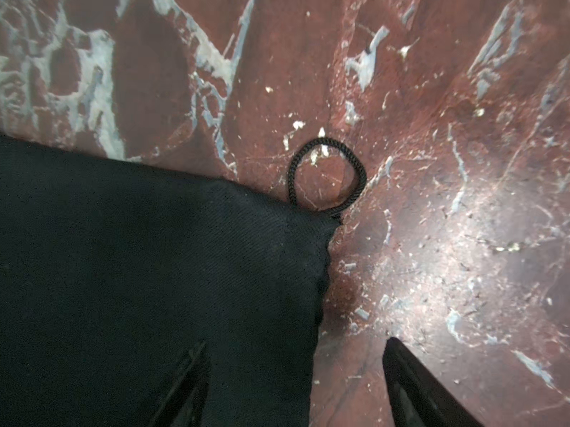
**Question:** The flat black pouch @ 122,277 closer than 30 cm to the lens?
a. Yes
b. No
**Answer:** a.

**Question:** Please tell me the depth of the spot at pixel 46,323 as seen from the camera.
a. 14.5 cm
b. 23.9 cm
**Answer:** a.

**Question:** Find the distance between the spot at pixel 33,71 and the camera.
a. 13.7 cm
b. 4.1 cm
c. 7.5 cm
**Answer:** a.

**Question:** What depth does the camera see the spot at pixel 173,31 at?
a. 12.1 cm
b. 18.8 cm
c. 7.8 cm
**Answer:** a.

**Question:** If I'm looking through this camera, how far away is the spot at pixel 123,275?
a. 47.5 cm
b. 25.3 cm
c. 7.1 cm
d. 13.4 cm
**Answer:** d.

